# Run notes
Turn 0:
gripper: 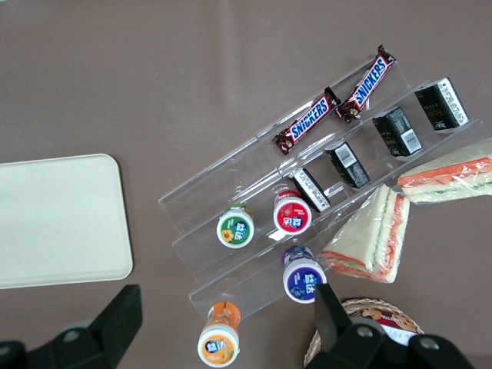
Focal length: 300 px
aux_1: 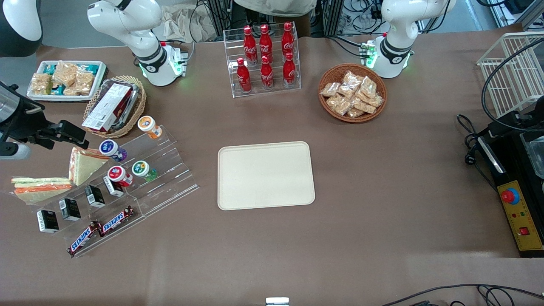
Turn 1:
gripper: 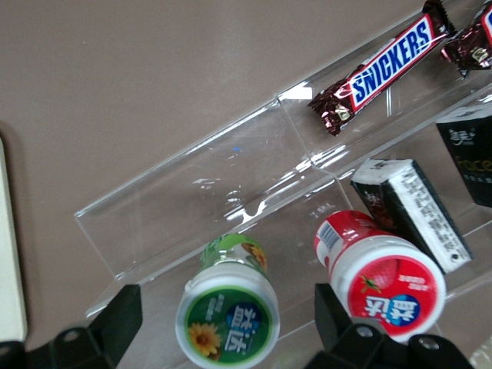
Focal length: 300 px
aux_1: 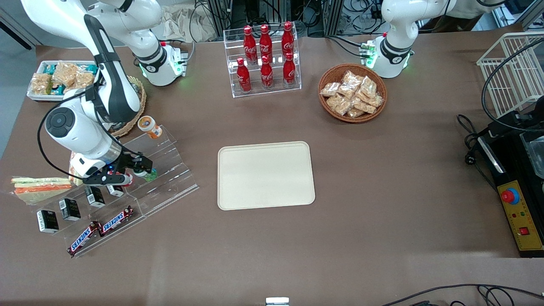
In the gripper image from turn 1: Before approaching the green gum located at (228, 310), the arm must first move zero centimetres left and one centimetre down.
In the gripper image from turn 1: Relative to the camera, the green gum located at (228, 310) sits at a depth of fifteen centimetres.
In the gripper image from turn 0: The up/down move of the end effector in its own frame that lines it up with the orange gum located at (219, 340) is eighteen centimetres down.
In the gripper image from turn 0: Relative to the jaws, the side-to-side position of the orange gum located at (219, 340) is three centimetres left.
